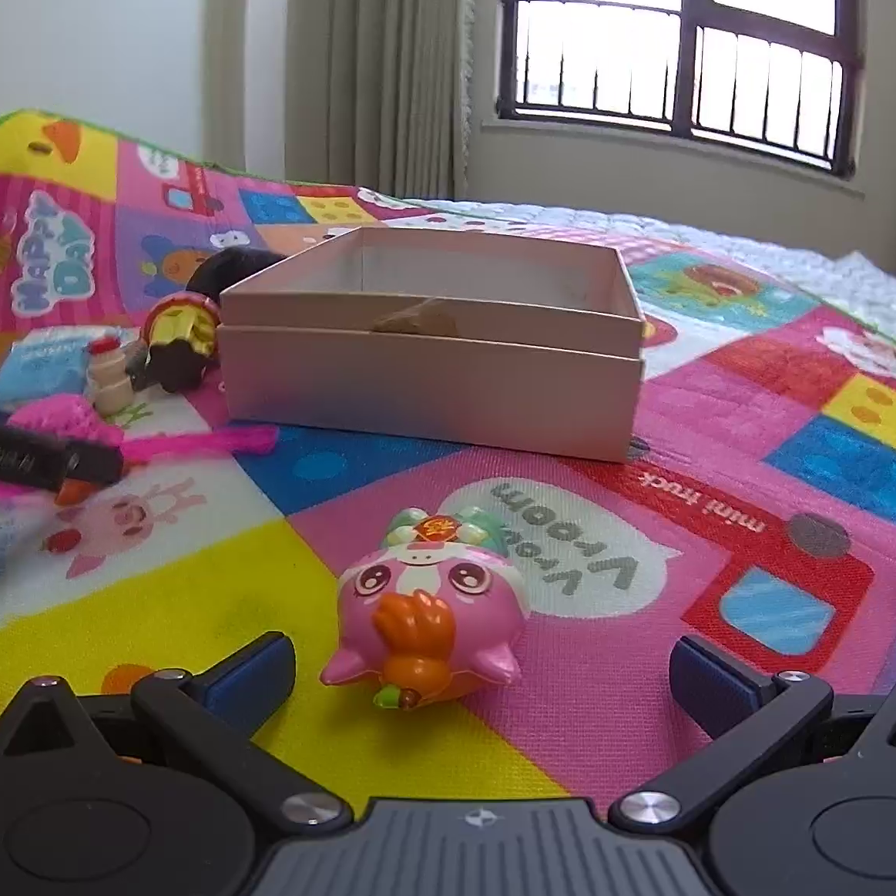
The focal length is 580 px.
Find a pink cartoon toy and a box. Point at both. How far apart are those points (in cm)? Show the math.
Pink cartoon toy: pixel (435, 607), depth ≈ 11.9 cm
Box: pixel (538, 367), depth ≈ 23.8 cm
Difference across the image ≈ 8.6 cm
Depth difference = 23.8 − 11.9 = 11.9 cm
Total distance = √(difference across the image² + depth difference²) = √(8.6² + 11.9²) = 14.7 cm
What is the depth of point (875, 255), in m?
1.71
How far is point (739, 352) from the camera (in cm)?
39.3
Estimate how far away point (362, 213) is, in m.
0.78
